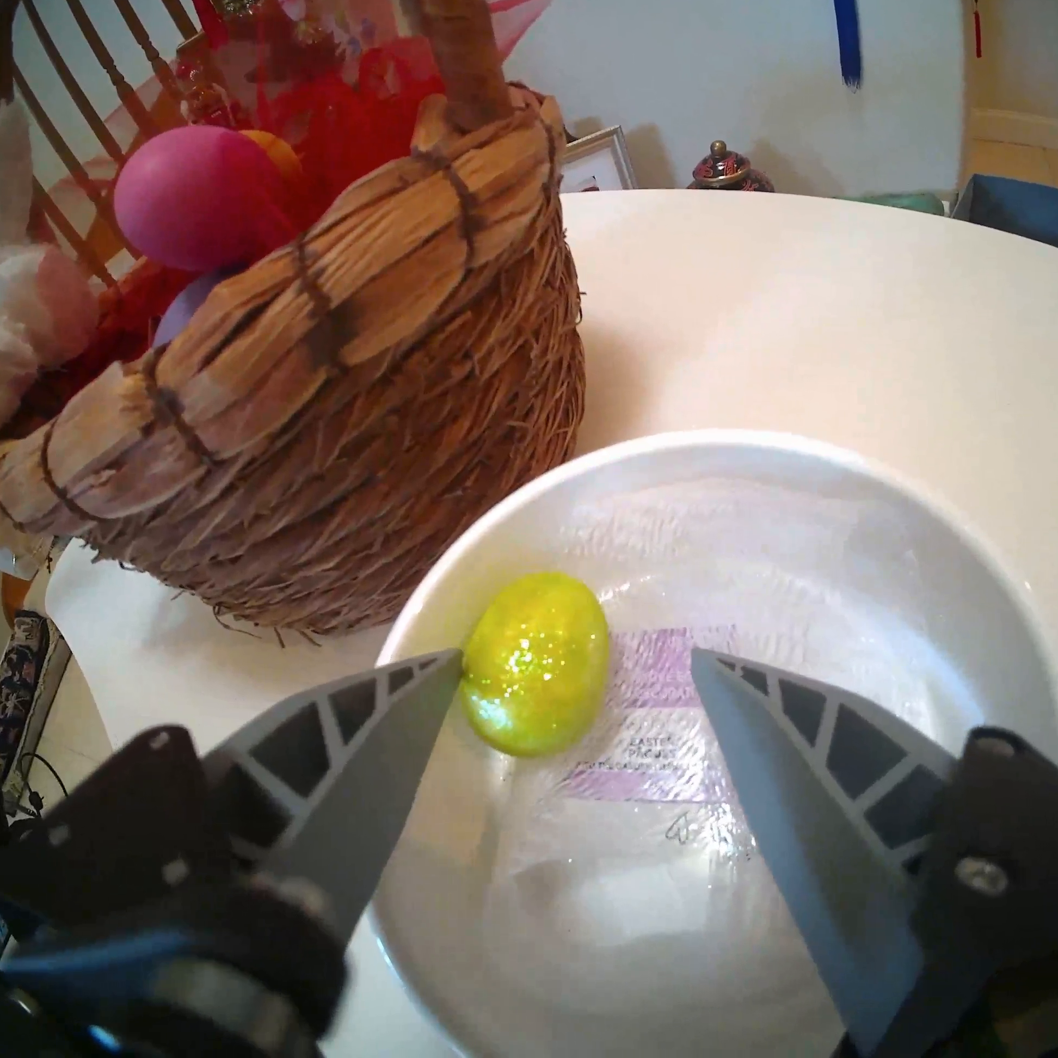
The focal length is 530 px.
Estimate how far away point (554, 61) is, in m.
1.126
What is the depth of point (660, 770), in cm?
12.6
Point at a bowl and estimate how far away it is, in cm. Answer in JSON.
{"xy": [871, 499], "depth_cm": 11.2}
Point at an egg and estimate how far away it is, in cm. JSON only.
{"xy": [535, 667], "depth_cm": 11.8}
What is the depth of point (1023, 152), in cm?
161.4
